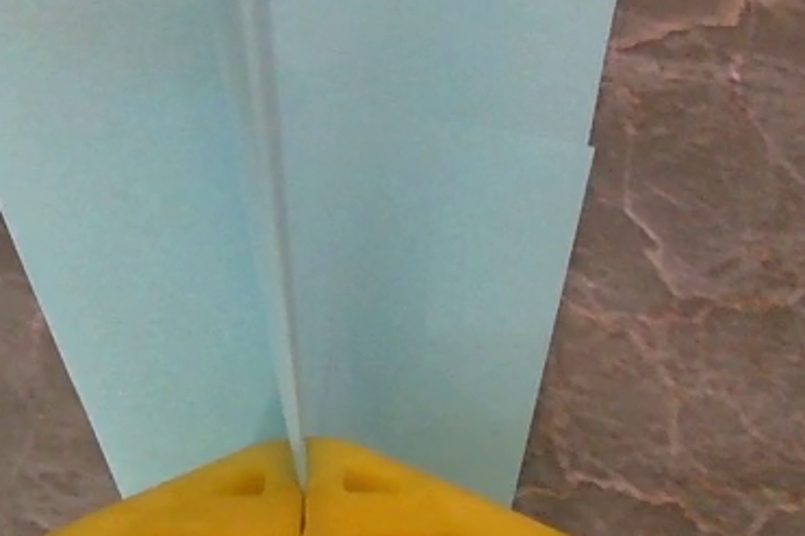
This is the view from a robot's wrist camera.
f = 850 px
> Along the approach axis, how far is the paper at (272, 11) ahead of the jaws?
4.7 centimeters
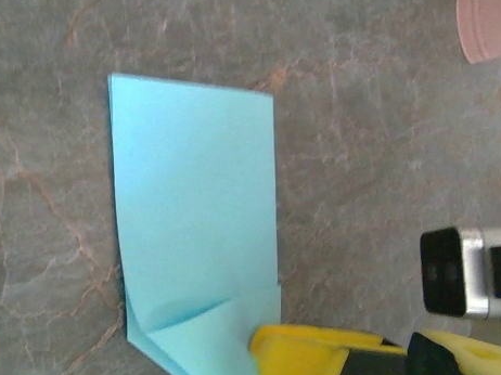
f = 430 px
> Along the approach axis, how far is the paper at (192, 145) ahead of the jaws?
11.1 centimeters
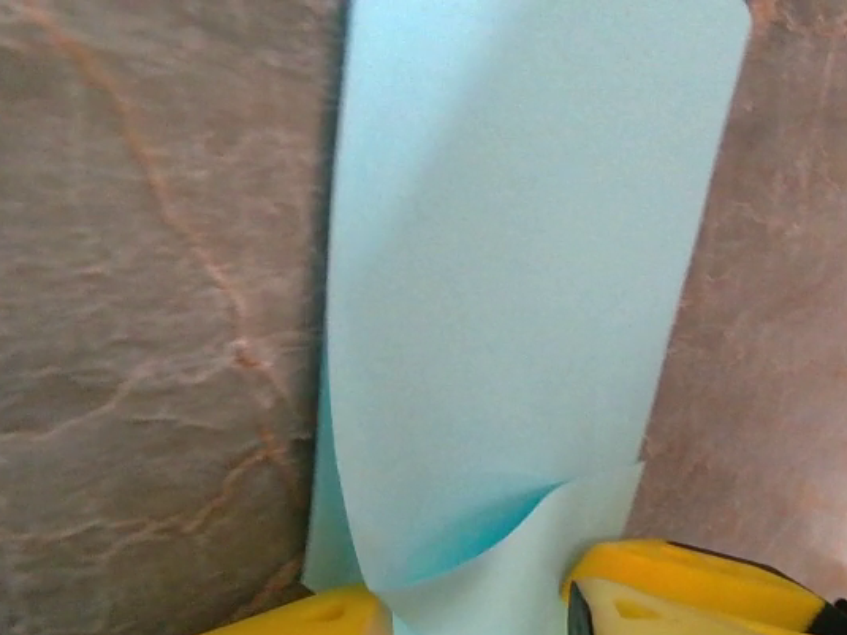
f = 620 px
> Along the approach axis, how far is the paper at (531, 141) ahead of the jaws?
3.8 centimeters
